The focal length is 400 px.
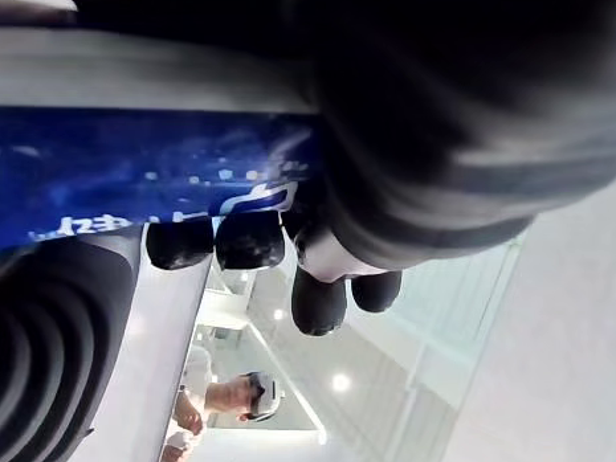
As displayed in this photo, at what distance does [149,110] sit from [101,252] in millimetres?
37

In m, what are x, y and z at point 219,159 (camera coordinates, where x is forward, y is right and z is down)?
(0.086, -0.019, -0.015)

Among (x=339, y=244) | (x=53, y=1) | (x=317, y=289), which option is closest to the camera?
(x=339, y=244)

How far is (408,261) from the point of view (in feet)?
0.280

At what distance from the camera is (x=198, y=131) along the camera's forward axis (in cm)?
7.3

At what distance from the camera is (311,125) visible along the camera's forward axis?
3.08 inches

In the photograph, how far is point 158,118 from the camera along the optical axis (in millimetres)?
69

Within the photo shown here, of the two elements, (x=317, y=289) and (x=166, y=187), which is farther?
(x=317, y=289)

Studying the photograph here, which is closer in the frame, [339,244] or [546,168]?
[546,168]

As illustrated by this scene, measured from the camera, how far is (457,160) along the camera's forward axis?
0.063 metres

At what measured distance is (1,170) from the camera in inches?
2.49

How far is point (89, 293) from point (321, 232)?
2.05 inches

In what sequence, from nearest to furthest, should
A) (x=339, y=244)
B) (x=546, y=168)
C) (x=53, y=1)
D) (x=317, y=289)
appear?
(x=546, y=168) < (x=339, y=244) < (x=317, y=289) < (x=53, y=1)

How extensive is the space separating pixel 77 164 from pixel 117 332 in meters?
0.039

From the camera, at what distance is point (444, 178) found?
66 mm

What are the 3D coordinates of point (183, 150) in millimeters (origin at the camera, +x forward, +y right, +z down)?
(74, -23, -15)

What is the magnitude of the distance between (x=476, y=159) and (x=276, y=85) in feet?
0.119

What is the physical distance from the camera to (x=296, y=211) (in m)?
0.097

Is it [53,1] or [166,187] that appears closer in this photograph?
[166,187]

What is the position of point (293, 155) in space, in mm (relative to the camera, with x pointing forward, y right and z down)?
(81, -3, -15)

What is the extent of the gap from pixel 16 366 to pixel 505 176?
0.089 metres

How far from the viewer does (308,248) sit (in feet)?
0.348
